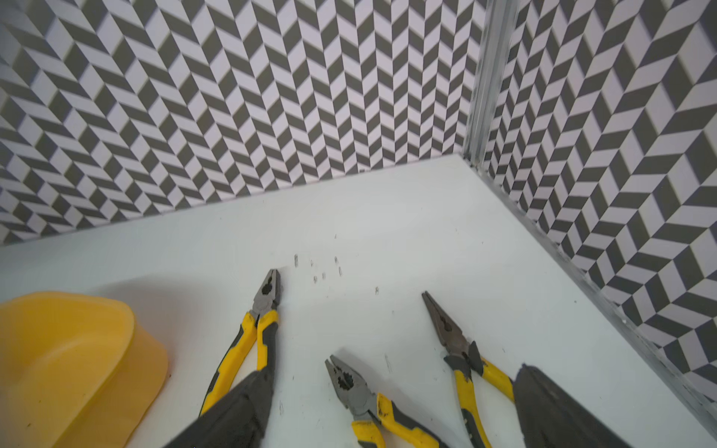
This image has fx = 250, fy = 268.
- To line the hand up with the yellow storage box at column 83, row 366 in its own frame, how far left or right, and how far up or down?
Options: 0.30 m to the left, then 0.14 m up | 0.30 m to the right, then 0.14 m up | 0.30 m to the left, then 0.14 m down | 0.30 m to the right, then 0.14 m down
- 0.30 m to the left, then 0.14 m down
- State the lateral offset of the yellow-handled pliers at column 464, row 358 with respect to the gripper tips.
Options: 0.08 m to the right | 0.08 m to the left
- 0.08 m to the right
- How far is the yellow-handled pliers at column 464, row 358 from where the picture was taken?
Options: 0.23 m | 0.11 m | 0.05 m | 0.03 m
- 0.23 m
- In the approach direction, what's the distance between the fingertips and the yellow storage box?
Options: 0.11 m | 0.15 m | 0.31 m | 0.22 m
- 0.11 m
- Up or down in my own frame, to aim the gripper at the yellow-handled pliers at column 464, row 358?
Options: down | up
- down
